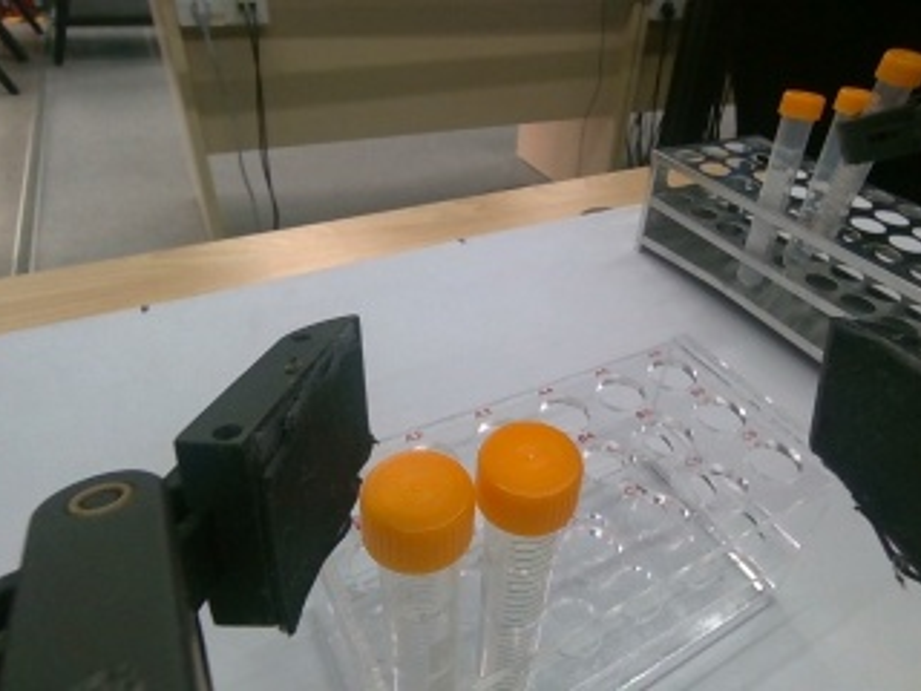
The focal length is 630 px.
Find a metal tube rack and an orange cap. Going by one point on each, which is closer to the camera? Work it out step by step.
Metal tube rack: at (910, 269), depth ≈ 30.4 cm
Orange cap: at (418, 496), depth ≈ 11.2 cm
Compare the depths: 11.2 < 30.4
Closer: orange cap
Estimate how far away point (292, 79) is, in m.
1.38
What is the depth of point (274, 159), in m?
2.26
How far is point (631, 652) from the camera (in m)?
0.20
